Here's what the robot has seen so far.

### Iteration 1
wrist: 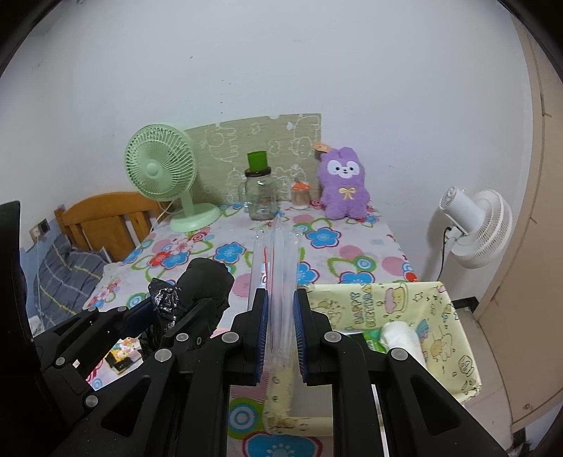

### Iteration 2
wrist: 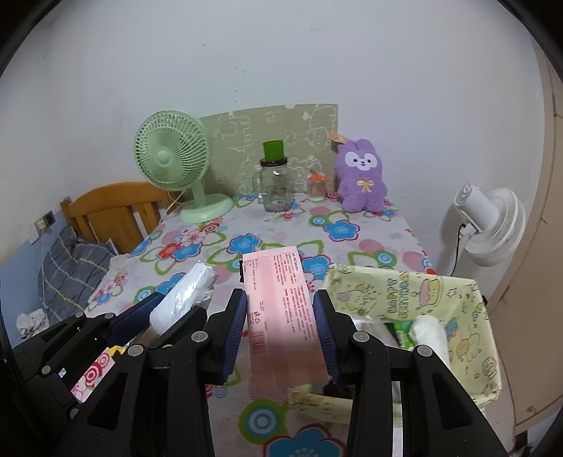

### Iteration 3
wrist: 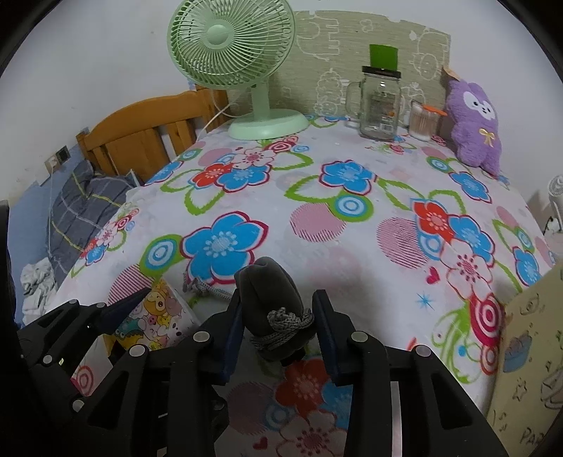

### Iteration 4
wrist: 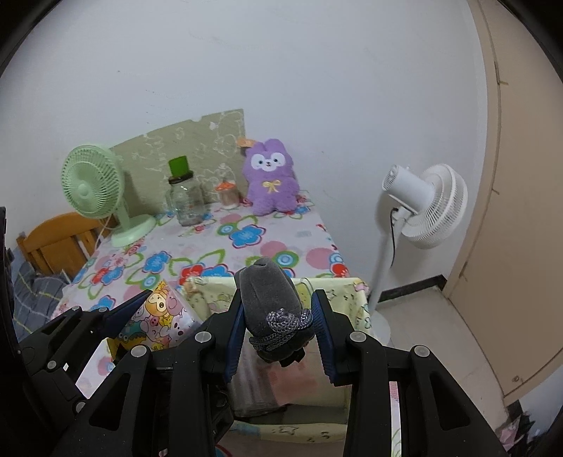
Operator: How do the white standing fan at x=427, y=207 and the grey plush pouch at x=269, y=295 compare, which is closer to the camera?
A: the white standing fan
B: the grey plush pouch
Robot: B
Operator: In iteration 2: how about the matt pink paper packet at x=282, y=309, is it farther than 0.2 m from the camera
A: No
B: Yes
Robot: A
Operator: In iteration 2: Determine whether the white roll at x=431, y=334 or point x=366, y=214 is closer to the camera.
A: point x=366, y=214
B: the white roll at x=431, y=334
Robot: B
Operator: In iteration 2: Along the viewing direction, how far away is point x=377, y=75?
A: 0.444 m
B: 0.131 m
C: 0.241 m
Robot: A
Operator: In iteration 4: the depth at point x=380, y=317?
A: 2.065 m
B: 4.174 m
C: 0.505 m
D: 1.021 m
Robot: D
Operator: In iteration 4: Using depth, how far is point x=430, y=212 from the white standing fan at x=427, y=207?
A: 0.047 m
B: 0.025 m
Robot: B
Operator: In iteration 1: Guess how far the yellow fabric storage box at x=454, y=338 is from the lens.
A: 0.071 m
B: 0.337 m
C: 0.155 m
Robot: C
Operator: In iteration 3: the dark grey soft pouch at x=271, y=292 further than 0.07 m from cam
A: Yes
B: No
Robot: A
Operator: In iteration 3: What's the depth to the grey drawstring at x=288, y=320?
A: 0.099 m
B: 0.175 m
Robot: A
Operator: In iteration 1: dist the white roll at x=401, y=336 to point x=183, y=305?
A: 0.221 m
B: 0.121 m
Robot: A
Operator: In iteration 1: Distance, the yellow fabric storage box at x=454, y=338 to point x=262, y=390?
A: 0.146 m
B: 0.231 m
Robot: B
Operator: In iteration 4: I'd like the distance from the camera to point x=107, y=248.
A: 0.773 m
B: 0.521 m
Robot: B
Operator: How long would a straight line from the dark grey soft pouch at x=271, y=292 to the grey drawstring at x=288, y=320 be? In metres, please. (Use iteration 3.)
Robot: 0.016 m
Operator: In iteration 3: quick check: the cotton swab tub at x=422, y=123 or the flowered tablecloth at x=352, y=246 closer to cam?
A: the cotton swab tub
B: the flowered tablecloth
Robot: B
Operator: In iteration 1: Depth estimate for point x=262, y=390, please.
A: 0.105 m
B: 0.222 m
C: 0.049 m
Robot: B
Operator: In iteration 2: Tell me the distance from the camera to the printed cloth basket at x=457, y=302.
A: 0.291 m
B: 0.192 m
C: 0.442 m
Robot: B
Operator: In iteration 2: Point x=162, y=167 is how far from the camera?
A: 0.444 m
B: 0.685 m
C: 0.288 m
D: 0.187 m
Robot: A
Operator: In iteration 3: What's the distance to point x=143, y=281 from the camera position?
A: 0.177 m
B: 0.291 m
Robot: A
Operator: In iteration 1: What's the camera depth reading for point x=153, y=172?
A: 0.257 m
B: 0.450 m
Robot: B
